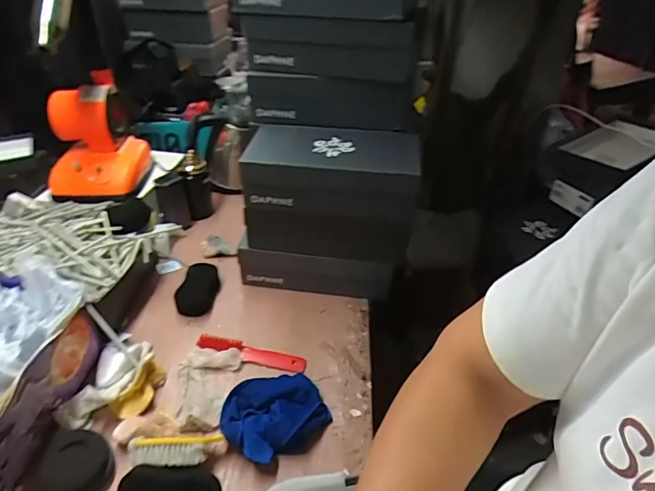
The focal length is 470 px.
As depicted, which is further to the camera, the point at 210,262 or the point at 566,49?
the point at 566,49

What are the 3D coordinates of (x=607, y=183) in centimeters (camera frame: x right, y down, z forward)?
(62.7, -14.0, 109.6)

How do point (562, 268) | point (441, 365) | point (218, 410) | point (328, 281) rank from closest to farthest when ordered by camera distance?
point (562, 268), point (441, 365), point (218, 410), point (328, 281)

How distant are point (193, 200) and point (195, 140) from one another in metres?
0.14

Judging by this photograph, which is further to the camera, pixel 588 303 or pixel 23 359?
pixel 23 359

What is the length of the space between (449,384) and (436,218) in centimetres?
103.2

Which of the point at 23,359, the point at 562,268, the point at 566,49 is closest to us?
the point at 562,268

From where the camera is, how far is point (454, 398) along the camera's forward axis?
1.112ft

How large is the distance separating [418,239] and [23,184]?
101.8 centimetres

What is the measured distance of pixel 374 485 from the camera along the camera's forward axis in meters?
0.32

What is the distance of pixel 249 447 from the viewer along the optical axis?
61.9 cm

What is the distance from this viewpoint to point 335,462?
0.65m

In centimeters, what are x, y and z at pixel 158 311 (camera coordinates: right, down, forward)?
(-31.0, 12.1, 83.4)

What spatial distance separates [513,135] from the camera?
133.9 cm

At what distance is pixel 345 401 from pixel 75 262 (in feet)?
1.63

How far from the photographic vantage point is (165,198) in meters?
1.01

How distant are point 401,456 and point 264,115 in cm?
67.3

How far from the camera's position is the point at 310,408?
680 millimetres

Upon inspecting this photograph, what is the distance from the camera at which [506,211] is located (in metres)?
1.21

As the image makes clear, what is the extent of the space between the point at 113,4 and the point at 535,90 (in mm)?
1188

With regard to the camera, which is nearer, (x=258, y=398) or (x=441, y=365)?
(x=441, y=365)

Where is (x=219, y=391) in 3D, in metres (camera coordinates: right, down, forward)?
(-0.168, 0.227, 0.713)

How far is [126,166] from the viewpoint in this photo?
1.00m
